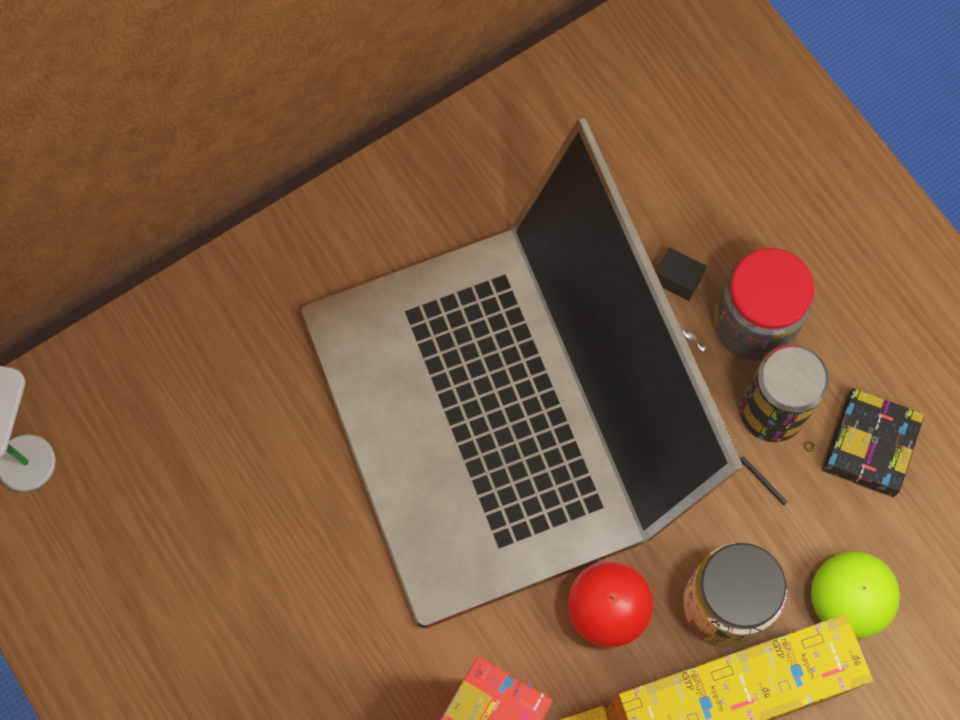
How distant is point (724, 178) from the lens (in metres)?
1.631

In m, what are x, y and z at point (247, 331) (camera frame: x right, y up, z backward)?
(-0.239, 0.029, -1.585)

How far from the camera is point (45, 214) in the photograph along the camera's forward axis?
1.444 metres

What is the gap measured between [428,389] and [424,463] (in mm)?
76

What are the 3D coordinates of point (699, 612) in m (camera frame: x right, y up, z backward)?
(0.201, -0.231, -1.412)

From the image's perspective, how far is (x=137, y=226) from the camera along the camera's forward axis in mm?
1571

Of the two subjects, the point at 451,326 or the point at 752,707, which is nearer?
the point at 752,707

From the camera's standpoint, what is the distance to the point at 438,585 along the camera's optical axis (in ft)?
4.897

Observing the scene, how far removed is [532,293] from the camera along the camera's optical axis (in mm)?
1582

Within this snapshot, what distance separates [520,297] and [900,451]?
1.336ft

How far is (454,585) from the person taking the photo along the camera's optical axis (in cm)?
149.3

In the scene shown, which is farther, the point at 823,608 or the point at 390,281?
the point at 390,281

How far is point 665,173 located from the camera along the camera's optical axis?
1.633m

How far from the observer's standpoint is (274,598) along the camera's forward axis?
1.503 metres

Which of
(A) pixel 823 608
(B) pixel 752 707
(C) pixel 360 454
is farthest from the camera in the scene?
(C) pixel 360 454

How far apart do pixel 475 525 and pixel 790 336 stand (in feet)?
1.179

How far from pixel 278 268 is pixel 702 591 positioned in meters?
0.555

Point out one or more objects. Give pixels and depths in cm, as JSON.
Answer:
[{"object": "can", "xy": [784, 393], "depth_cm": 143.2}, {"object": "block", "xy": [680, 273], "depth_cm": 156.7}]
